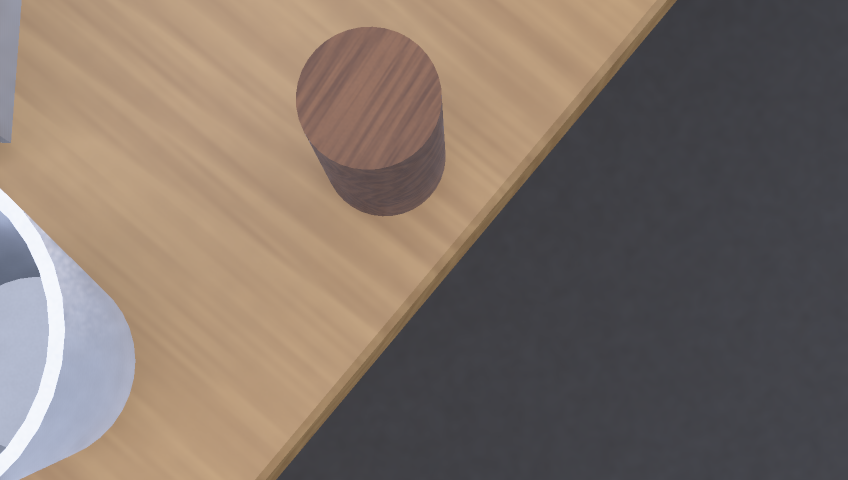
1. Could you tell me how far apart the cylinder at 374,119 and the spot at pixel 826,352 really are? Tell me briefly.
Roughly 923 mm in a straight line.
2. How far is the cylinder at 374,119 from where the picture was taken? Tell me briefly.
Maybe 317 mm.
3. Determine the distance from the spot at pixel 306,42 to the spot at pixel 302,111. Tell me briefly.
Estimated: 76 mm.
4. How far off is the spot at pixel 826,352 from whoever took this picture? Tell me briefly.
Approximately 1168 mm.
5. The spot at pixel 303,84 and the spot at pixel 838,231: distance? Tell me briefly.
Best guess: 937 mm.
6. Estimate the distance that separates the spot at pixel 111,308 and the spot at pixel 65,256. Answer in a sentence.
That's roughly 48 mm.
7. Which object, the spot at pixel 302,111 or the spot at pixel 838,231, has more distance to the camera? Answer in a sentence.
The spot at pixel 838,231 is further.
